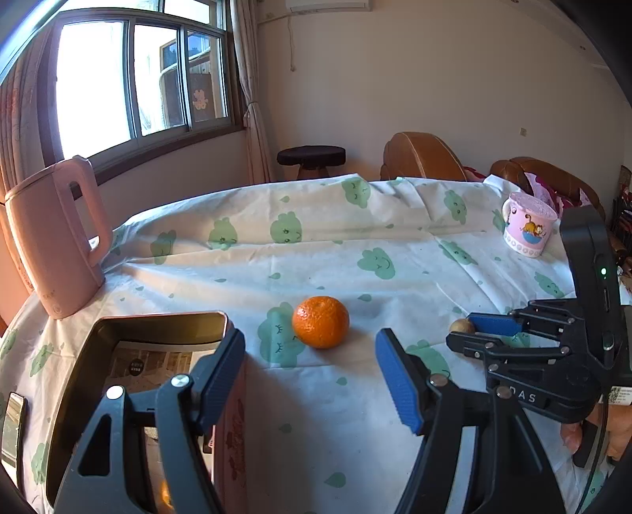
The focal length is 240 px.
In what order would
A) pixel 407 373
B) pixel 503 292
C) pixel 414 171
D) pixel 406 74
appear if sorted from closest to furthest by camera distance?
1. pixel 407 373
2. pixel 503 292
3. pixel 414 171
4. pixel 406 74

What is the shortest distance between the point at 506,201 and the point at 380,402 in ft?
1.463

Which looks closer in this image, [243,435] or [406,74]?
[243,435]

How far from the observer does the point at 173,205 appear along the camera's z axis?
1.131 feet

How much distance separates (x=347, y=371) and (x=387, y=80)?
98.14 inches

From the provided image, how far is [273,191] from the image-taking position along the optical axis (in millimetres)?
349

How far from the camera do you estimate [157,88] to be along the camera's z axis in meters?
0.984

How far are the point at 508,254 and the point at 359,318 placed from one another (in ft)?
0.951

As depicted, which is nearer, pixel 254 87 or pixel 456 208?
pixel 456 208

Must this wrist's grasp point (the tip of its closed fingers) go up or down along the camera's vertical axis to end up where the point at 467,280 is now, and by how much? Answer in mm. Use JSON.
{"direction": "up", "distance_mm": 23}

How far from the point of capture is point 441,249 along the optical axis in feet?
0.993

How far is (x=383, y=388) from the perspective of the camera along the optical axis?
16.0 centimetres

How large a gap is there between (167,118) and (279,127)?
4.091 feet

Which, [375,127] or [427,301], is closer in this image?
[427,301]

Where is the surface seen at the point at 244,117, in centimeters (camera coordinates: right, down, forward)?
(-59.1, -140.5, 184.3)

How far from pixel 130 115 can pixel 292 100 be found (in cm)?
162.0

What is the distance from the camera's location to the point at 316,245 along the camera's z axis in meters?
0.320

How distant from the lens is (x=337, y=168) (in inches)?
91.03

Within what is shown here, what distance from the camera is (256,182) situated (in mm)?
2202

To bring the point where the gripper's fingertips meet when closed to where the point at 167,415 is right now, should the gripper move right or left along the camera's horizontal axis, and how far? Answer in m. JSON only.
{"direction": "left", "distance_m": 0.044}

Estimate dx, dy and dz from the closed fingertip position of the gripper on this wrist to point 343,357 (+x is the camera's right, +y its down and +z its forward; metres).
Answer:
(0.028, 0.036, 0.056)

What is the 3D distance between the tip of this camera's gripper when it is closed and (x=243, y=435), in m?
0.089

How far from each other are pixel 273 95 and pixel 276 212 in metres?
2.347

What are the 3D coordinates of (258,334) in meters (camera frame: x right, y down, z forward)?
(-0.045, 0.058, 0.209)

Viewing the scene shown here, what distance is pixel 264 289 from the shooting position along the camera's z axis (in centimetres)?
25.4

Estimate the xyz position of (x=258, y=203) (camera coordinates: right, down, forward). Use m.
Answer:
(-0.074, -0.098, 0.339)

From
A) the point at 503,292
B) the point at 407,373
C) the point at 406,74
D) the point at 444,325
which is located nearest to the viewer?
the point at 407,373
